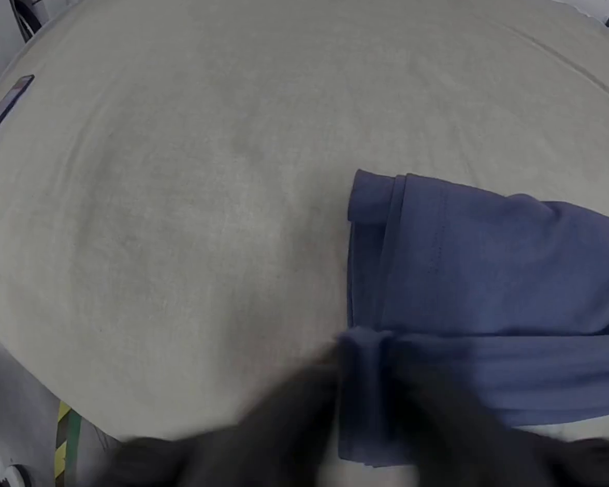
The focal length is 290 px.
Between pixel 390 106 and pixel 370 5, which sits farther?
pixel 370 5

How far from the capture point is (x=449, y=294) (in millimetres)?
128

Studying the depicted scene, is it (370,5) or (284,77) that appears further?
(370,5)

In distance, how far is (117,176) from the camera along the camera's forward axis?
0.189m

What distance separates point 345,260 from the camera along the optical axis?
153 millimetres

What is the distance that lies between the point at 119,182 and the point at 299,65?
0.169 m

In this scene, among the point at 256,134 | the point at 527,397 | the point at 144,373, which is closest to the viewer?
the point at 527,397

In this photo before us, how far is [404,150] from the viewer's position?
0.578 ft

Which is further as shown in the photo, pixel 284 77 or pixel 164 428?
pixel 284 77

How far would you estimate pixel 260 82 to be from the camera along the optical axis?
0.698 ft

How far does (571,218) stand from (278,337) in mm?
181

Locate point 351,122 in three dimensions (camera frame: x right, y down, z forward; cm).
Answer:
(3.0, -8.3, 18.8)

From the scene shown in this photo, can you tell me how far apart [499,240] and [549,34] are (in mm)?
465

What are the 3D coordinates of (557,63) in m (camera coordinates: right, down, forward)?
(0.315, -0.233, 0.229)

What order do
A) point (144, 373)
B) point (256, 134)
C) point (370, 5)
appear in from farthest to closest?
point (370, 5)
point (256, 134)
point (144, 373)

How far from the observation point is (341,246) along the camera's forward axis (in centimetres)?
15.6

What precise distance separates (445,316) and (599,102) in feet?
1.165

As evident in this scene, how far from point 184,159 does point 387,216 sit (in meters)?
0.139

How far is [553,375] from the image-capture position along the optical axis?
11.0cm

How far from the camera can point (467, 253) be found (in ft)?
0.423

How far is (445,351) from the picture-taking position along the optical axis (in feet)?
0.405

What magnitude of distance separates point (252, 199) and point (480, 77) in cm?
23.2

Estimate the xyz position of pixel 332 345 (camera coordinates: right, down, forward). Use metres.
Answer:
(0.012, 0.049, 0.138)
